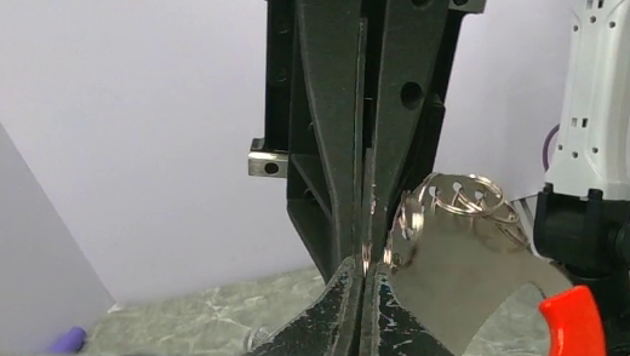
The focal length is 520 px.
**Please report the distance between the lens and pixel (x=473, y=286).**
158 millimetres

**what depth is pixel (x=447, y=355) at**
79 millimetres

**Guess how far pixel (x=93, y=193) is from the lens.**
895 millimetres

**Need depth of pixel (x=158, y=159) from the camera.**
853 millimetres

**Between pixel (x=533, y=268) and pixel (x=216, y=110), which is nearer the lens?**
Pixel (x=533, y=268)

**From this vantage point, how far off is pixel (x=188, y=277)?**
932 millimetres

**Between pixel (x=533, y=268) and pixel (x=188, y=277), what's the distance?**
835 millimetres

